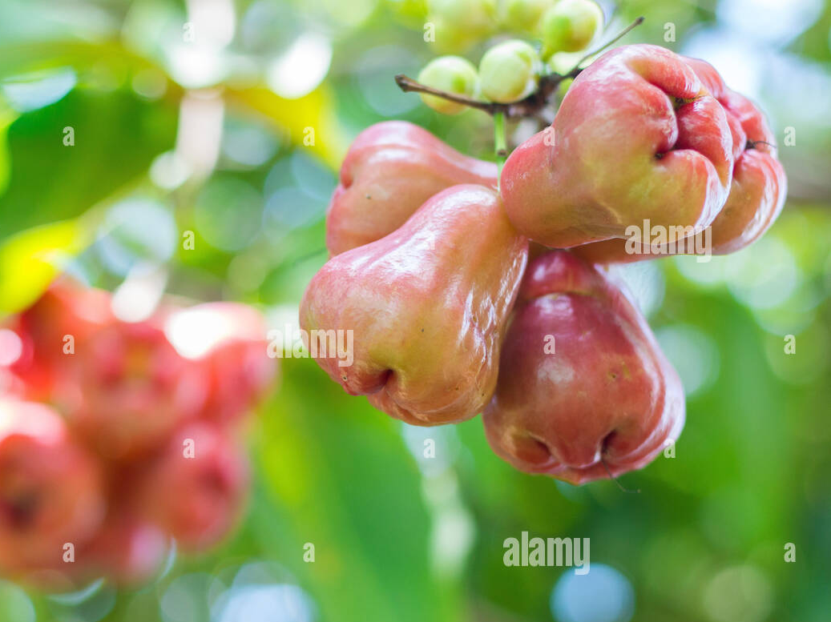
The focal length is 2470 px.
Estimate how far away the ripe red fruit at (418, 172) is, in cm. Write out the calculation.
Endpoints: (325, 242), (498, 168)
Real span ≈ 4.3 cm
Span in pixels = √((498 − 325)² + (242 − 168)²) = 188 px
Distance from the camera = focal length × real span ÷ span in pixels = 2470 × 4.3 ÷ 188 = 56.5 cm
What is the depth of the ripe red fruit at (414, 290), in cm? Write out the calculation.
Endpoints: (450, 186), (449, 424)
Real span ≈ 5.2 cm
Span in pixels = √((450 − 449)² + (424 − 186)²) = 238 px
Distance from the camera = focal length × real span ÷ span in pixels = 2470 × 5.2 ÷ 238 = 54.0 cm
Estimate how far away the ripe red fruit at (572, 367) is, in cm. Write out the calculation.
Endpoints: (572, 253), (572, 483)
Real span ≈ 5.2 cm
Span in pixels = 483 − 253 = 230 px
Distance from the camera = focal length × real span ÷ span in pixels = 2470 × 5.2 ÷ 230 = 55.8 cm
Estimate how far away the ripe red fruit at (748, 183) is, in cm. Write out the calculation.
Endpoints: (711, 65), (597, 264)
Real span ≈ 5.2 cm
Span in pixels = √((711 − 597)² + (264 − 65)²) = 229 px
Distance from the camera = focal length × real span ÷ span in pixels = 2470 × 5.2 ÷ 229 = 56.1 cm
